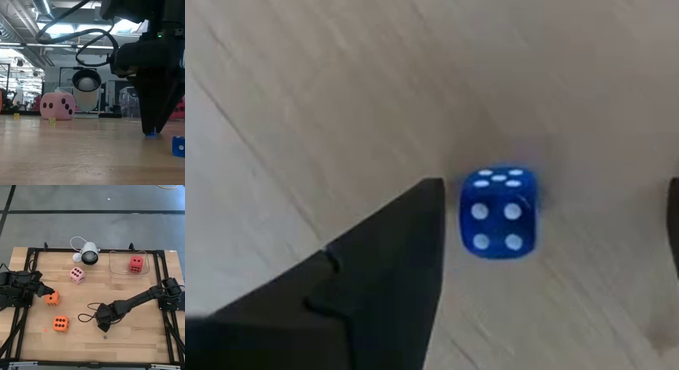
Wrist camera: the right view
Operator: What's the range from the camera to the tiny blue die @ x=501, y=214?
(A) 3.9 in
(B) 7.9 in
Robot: A
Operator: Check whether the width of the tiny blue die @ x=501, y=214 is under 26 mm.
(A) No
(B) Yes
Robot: B
